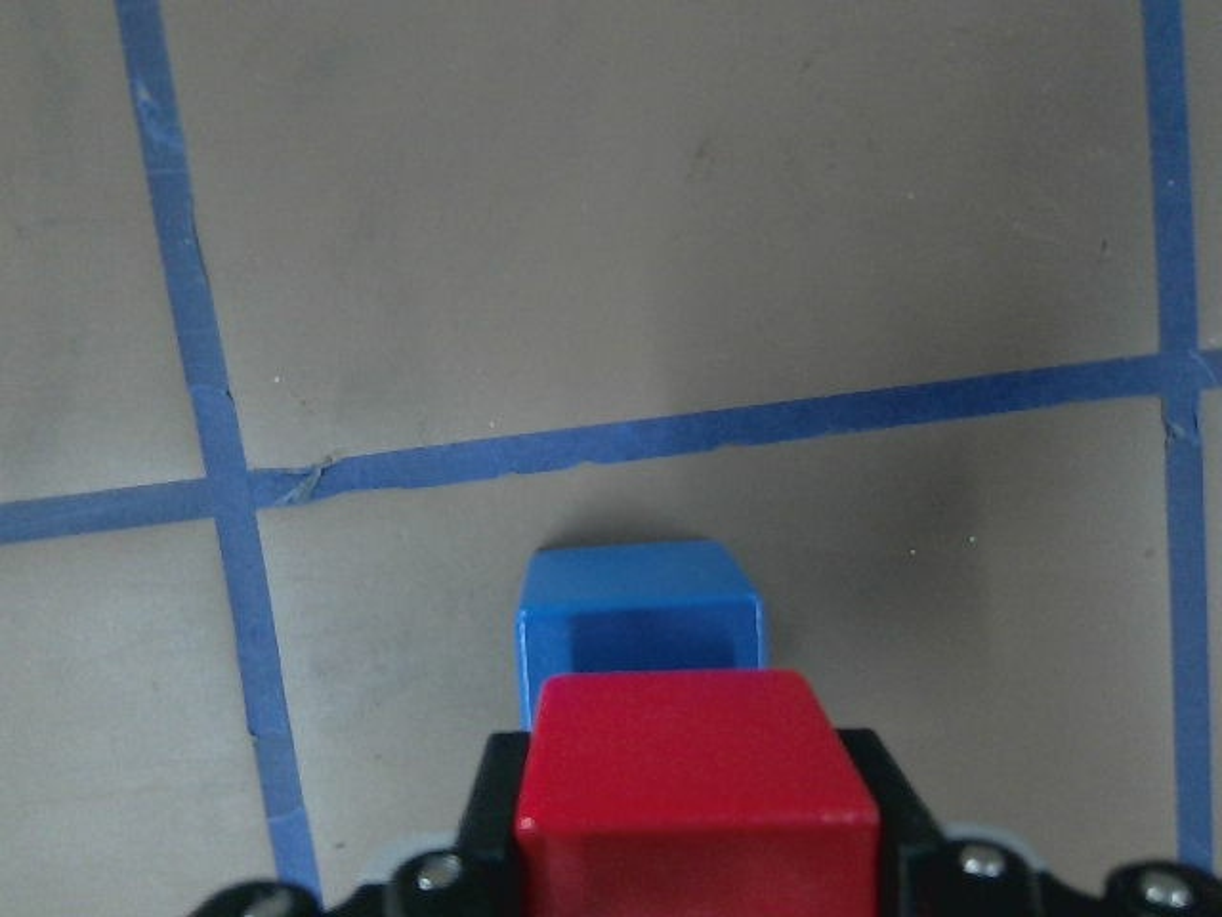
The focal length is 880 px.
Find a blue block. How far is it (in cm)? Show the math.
Pixel: (640, 600)
Endpoints: (515, 645), (752, 583)
Span in pixels = sqrt((752 - 515)^2 + (645 - 583)^2) = 245 px
Real span: about 5.0 cm
Distance = focal length * real span / span in pixels = 880 * 5.0 / 245 = 18.0 cm
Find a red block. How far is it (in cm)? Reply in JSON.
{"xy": [699, 776], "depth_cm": 12.5}
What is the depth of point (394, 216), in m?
0.210
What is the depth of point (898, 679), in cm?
22.9
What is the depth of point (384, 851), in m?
0.230
